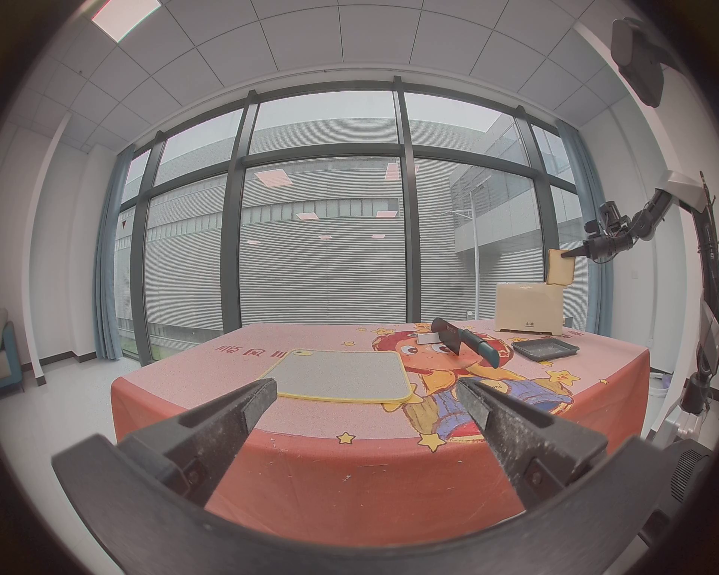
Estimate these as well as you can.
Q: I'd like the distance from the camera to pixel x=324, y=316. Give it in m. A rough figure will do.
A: 1.54 meters
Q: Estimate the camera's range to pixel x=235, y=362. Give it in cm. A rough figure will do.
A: 37 centimeters
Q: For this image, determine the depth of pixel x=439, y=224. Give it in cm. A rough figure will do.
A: 146 centimeters
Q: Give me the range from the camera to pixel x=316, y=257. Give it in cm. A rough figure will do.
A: 152 centimeters
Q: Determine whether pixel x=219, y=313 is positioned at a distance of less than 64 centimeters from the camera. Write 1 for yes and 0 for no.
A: 0
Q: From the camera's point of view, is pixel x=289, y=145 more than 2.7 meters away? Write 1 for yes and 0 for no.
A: 0
